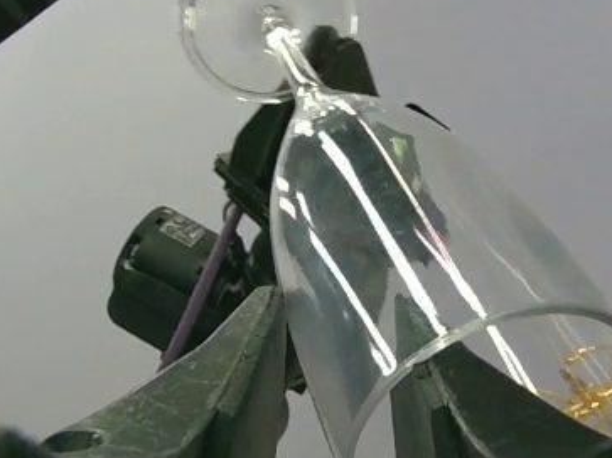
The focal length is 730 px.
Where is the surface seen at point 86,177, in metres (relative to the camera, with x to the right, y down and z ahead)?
(-0.234, -0.056, 0.802)

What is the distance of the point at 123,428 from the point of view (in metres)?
0.080

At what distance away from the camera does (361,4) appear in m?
0.821

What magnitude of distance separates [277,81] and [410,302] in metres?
0.195

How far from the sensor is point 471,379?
95 mm

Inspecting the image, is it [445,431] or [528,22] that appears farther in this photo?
[528,22]

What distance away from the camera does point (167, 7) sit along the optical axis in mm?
819

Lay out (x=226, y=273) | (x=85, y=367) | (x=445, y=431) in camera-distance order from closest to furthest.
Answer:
1. (x=445, y=431)
2. (x=226, y=273)
3. (x=85, y=367)

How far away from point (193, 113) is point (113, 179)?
11.1 centimetres

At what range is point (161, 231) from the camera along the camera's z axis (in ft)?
1.345

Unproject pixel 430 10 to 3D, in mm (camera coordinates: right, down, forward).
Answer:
(143, -248, 821)

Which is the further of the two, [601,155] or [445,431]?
[601,155]

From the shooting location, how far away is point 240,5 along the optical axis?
0.294m

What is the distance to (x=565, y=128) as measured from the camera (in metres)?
0.815

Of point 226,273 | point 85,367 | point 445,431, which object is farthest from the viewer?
point 85,367

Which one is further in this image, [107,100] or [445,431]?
[107,100]

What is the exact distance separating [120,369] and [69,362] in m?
0.053

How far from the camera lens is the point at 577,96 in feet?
2.683

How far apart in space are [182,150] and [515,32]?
398 mm

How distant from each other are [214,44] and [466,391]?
0.784ft

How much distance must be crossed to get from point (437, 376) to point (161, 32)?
2.552 ft

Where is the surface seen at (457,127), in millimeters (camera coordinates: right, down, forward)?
(171, -115, 812)

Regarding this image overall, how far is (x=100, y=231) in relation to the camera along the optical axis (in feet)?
2.609
